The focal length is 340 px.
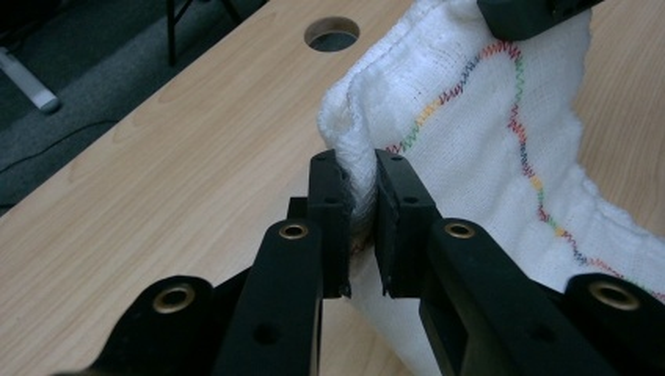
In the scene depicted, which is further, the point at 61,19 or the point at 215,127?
the point at 61,19

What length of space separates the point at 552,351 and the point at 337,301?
0.15m

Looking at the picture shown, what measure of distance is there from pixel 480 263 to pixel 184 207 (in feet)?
0.68

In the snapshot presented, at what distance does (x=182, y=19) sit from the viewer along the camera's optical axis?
137.9 centimetres

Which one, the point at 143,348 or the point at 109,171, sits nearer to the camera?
the point at 143,348

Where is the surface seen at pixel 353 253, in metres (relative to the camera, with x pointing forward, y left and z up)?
(0.099, -0.007, -0.019)

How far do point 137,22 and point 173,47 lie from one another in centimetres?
43.1

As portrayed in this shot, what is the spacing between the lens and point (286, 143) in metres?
0.24

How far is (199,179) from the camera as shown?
0.770 ft

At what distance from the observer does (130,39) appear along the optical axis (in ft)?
4.57

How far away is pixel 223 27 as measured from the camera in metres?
1.33

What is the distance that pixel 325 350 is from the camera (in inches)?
6.88

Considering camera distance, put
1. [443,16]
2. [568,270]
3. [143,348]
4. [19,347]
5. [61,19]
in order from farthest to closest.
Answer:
[61,19] > [19,347] > [568,270] > [443,16] > [143,348]

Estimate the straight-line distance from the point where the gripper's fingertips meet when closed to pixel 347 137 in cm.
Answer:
2.8

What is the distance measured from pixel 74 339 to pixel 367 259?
189 mm

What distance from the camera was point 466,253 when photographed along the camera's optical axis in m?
0.06

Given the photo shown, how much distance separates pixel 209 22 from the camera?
135.2 centimetres

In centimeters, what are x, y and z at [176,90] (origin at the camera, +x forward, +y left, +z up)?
(28.1, 12.8, 8.1)

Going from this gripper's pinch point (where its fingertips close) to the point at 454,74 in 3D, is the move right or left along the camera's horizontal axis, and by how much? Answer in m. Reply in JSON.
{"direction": "right", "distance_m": 0.030}

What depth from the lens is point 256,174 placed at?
0.23 meters

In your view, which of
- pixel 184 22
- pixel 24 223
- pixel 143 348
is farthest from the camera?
pixel 184 22

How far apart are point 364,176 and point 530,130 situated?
9.5 cm

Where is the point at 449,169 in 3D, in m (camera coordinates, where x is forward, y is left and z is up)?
(0.116, -0.040, 0.006)

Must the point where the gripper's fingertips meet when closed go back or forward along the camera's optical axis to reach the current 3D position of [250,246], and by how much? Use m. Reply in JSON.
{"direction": "forward", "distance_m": 0.094}

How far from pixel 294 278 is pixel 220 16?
5.080 feet

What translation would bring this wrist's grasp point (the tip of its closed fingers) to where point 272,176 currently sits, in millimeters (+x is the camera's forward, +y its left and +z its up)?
(118, 51, 14)

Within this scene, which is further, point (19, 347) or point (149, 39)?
point (149, 39)
